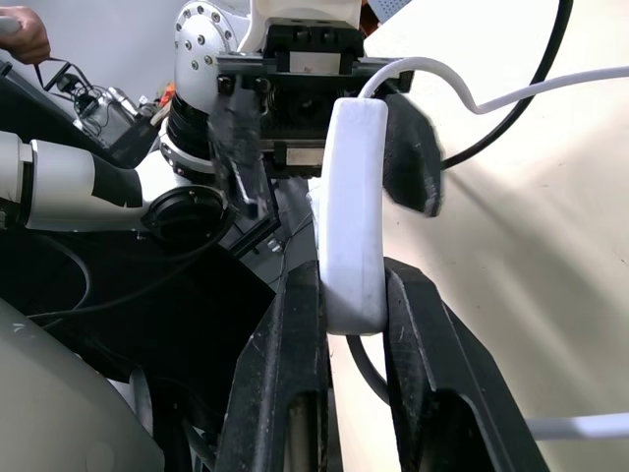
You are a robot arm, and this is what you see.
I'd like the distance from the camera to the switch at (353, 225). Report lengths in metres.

The depth is 0.085 metres.

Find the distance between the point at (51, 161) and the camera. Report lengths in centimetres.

27.3 centimetres or so.

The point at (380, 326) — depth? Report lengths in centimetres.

7.9 centimetres, roughly.

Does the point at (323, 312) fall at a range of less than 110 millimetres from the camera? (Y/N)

Y.

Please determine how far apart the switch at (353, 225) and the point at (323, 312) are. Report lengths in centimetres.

That's roughly 2.1 centimetres.

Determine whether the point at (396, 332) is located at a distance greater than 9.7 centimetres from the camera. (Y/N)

N.

